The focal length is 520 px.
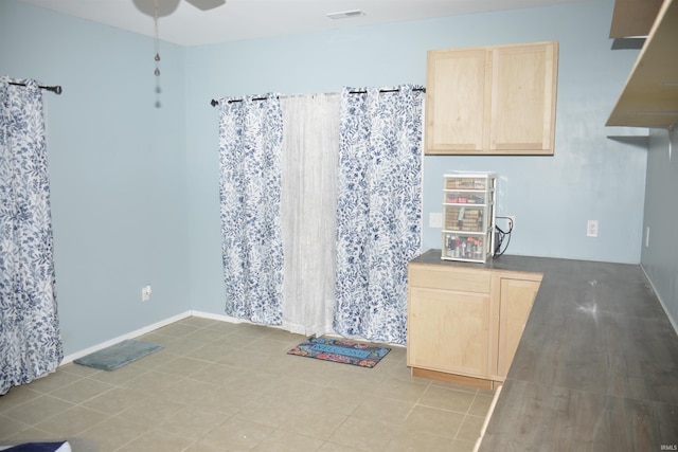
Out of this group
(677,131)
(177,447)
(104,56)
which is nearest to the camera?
(677,131)

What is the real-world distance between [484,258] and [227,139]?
252 cm

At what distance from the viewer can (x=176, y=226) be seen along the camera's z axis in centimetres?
491

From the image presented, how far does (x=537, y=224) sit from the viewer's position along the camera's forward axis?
12.2ft

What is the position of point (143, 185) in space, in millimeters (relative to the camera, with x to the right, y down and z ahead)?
(-1695, -349, 4508)

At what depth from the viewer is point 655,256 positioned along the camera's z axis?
107 inches

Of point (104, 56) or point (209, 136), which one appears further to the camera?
point (209, 136)

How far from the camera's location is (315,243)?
4453mm

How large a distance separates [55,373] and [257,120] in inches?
99.4

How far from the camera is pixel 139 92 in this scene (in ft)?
14.5

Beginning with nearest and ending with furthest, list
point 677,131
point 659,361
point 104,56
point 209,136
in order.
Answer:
1. point 659,361
2. point 677,131
3. point 104,56
4. point 209,136

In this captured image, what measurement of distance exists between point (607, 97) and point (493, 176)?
0.90m

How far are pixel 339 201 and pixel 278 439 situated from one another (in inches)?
78.9

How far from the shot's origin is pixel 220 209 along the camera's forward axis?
4.80 meters

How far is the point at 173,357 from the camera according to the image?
4.09 m

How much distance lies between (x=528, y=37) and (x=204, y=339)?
3.49 meters

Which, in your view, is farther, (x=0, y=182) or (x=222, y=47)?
(x=222, y=47)

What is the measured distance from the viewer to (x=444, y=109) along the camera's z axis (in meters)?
3.63

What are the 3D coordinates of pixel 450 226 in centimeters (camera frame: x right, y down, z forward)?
(78, 0, 362)

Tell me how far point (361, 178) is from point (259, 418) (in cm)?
200

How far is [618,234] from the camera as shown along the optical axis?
3.52 metres

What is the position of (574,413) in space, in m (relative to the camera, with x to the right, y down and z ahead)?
(0.64, 0.51, 1.42)
